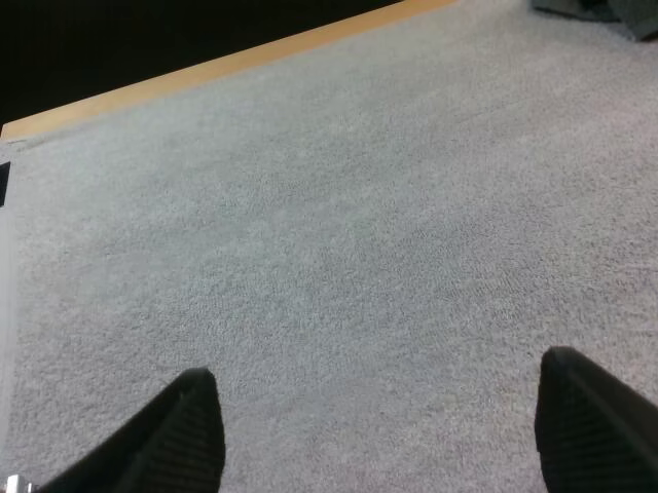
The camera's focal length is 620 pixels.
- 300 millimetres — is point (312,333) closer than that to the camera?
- No.
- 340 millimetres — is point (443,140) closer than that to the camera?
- No.
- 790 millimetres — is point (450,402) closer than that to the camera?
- Yes.
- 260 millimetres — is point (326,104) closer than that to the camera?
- No.
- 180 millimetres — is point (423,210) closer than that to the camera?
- No.
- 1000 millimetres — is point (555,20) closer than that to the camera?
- Yes.
